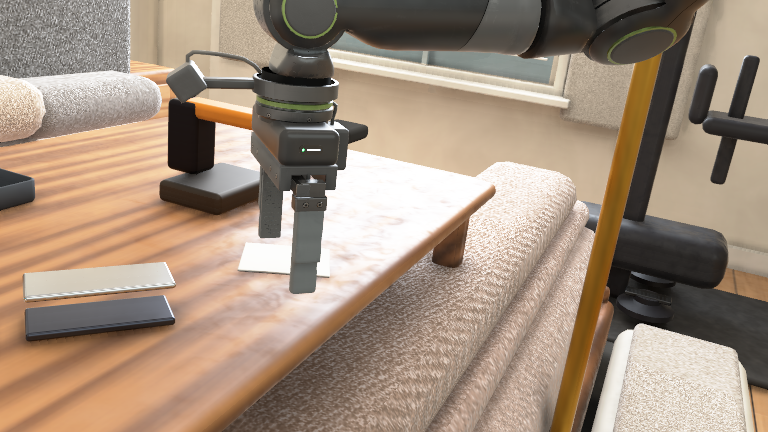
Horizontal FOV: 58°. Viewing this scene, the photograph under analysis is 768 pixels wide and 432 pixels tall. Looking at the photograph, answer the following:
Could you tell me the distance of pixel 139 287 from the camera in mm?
594

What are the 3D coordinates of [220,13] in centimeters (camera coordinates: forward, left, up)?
(398.1, 94.2, 116.7)

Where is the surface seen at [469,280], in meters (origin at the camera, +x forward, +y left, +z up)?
(1.162, -0.144, -0.108)

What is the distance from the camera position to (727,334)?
2508mm

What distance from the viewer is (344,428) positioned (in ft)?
2.441

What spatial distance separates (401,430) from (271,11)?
507mm

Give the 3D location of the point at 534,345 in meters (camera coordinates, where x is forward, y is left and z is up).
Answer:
(1.334, -0.291, -0.250)

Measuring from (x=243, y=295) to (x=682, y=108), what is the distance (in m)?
2.919

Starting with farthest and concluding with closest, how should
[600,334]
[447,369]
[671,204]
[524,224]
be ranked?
[671,204] → [600,334] → [524,224] → [447,369]

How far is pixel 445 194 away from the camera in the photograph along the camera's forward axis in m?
1.116

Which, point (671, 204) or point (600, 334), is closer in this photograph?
point (600, 334)

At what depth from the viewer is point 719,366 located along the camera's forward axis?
1.692 meters

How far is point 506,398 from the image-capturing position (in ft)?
3.760

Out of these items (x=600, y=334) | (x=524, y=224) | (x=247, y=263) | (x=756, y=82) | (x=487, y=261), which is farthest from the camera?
(x=756, y=82)

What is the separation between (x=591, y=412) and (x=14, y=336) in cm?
169.7

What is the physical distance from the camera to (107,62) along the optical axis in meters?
2.675

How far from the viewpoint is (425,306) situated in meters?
1.039

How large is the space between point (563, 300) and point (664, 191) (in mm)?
2042

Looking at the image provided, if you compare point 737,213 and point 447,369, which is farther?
point 737,213

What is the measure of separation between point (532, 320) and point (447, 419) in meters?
0.465

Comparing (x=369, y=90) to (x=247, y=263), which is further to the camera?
(x=369, y=90)

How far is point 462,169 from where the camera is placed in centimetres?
374.1

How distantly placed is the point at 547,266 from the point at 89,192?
0.996 meters
